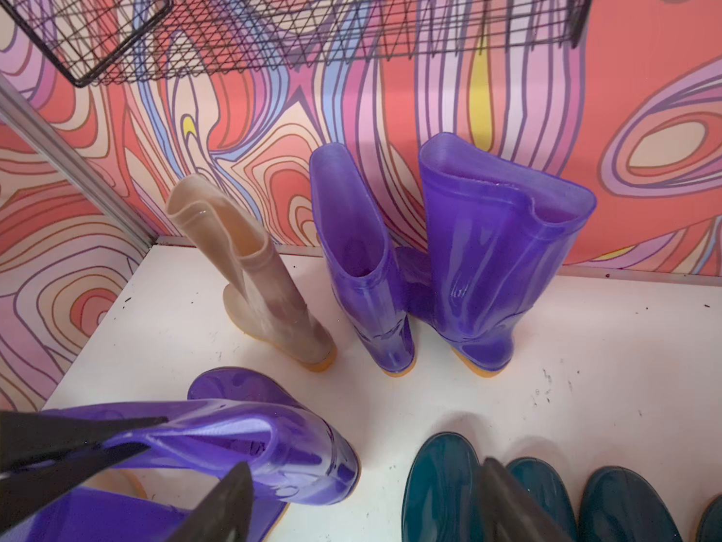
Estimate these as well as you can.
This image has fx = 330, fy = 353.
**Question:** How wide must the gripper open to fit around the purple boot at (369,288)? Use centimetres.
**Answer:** 5

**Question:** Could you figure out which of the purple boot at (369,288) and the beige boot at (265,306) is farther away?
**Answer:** beige boot

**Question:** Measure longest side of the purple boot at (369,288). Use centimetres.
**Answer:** 28

